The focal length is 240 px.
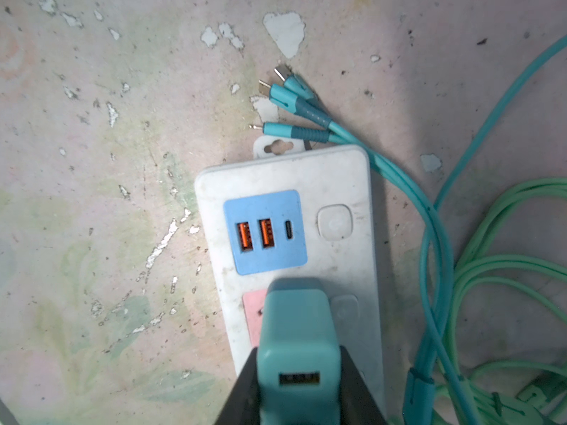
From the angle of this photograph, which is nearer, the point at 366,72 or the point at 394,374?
the point at 366,72

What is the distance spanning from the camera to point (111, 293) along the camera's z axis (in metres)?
0.149

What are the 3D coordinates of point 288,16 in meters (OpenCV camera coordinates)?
(0.003, -0.089, 0.121)

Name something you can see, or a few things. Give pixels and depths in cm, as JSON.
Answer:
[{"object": "teal plug", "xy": [296, 323], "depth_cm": 8.2}, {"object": "power strip", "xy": [340, 176], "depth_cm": 10.4}]

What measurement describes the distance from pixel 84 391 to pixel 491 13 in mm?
315

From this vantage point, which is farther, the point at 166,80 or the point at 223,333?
the point at 223,333

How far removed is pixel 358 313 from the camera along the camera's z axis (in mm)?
113

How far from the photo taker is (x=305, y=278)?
11.0 centimetres

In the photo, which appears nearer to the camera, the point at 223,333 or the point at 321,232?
the point at 321,232

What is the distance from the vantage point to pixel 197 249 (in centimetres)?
14.3

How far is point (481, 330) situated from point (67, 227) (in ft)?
0.860

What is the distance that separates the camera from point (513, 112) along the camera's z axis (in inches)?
4.97

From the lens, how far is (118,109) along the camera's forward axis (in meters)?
0.130

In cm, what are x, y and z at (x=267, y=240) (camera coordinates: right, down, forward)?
(-0.7, 1.2, 10.9)

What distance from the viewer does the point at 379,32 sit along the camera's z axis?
0.398ft

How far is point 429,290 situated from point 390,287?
25mm

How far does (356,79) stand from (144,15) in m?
0.108

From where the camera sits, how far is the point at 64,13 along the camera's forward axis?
4.86 inches
